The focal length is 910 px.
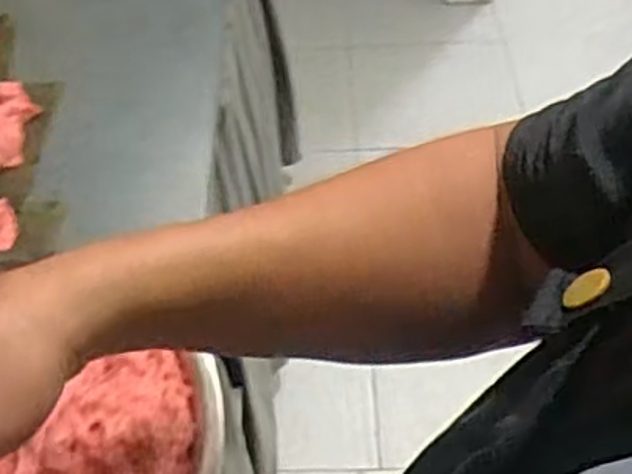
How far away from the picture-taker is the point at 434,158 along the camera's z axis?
0.434m

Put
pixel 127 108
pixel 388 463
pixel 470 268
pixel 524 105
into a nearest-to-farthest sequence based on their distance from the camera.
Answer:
pixel 470 268 → pixel 127 108 → pixel 388 463 → pixel 524 105

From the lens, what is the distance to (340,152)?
207.5cm

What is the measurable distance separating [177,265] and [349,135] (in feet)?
6.132

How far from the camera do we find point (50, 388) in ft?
1.160

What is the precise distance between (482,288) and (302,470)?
3.862 ft

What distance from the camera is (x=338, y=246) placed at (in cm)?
40.7

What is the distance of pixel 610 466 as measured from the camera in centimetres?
22.6

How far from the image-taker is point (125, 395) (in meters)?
0.514

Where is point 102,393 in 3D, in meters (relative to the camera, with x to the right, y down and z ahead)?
(-0.119, 0.087, 0.508)

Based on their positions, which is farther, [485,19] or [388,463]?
[485,19]

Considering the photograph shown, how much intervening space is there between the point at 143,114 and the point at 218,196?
5.44 inches

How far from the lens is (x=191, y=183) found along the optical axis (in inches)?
38.40

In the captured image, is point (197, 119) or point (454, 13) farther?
point (454, 13)

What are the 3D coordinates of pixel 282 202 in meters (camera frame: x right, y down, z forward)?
(-0.016, -0.016, 0.421)

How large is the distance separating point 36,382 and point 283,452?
48.52 inches

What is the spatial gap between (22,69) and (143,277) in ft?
2.349

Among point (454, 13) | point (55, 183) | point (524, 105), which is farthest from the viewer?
point (524, 105)

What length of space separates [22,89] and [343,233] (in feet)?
1.907

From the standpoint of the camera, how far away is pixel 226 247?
15.60 inches

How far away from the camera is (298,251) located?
0.404m

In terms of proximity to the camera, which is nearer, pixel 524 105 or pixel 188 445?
pixel 188 445

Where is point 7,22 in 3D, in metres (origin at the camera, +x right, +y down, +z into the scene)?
(-0.361, -0.250, 1.044)
